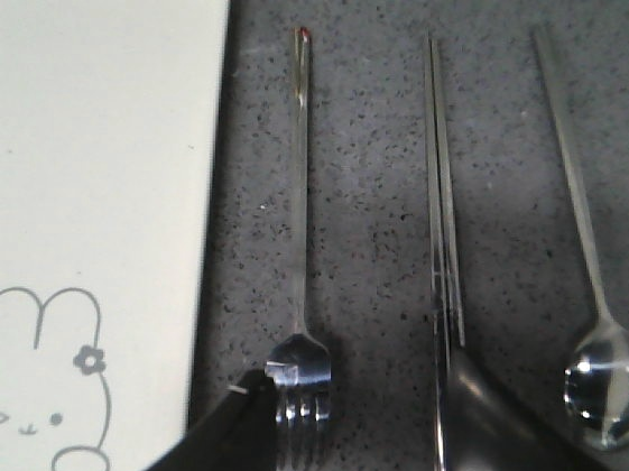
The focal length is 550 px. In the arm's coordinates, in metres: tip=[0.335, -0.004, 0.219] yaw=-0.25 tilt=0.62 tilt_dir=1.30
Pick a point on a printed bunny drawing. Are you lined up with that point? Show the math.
Printed bunny drawing: pixel (56, 404)
Spot straight below the gripper: (365, 407)
Error right in the image ≈ -0.117 m
Error up in the image ≈ 0.004 m
Image right, in the arm's axes = (cos(yaw), sin(yaw)) = (cos(-0.25), sin(-0.25)) = (0.969, -0.247)
Image up, in the arm's axes = (-sin(yaw), cos(yaw)) = (0.247, 0.969)
Move = error right × image right + error up × image up = -0.117 × (0.969, -0.247) + 0.004 × (0.247, 0.969) = (-0.112, 0.033) m
Goal = tip + move = (0.335, -0.004) + (-0.112, 0.033) = (0.223, 0.029) m
Distance to move = √((-0.112)² + 0.033²) = 0.117 m
Lined up (within 0.02 m)? 0.117 ≥ 0.02, so no
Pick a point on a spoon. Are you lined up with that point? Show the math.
Spoon: pixel (611, 381)
Spot straight below the gripper: (365, 407)
Error right in the image ≈ 0.097 m
Error up in the image ≈ 0.008 m
Image right, in the arm's axes = (cos(yaw), sin(yaw)) = (cos(-0.25), sin(-0.25)) = (0.969, -0.247)
Image up, in the arm's axes = (-sin(yaw), cos(yaw)) = (0.247, 0.969)
Move = error right × image right + error up × image up = 0.097 × (0.969, -0.247) + 0.008 × (0.247, 0.969) = (0.096, -0.016) m
Goal = tip + move = (0.335, -0.004) + (0.096, -0.016) = (0.431, -0.020) m
Distance to move = √(0.096² + (-0.016)²) = 0.097 m
Lined up (within 0.02 m)? 0.097 ≥ 0.02, so no
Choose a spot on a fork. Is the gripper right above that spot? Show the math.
Fork: pixel (299, 363)
Spot straight below the gripper: (365, 407)
Error right in the image ≈ -0.025 m
Error up in the image ≈ 0.016 m
Image right, in the arm's axes = (cos(yaw), sin(yaw)) = (cos(-0.25), sin(-0.25)) = (0.969, -0.247)
Image up, in the arm's axes = (-sin(yaw), cos(yaw)) = (0.247, 0.969)
Move = error right × image right + error up × image up = -0.025 × (0.969, -0.247) + 0.016 × (0.247, 0.969) = (-0.020, 0.022) m
Goal = tip + move = (0.335, -0.004) + (-0.020, 0.022) = (0.315, 0.018) m
Distance to move = √((-0.020)² + 0.022²) = 0.030 m
Lined up (within 0.02 m)? 0.030 ≥ 0.02, so no
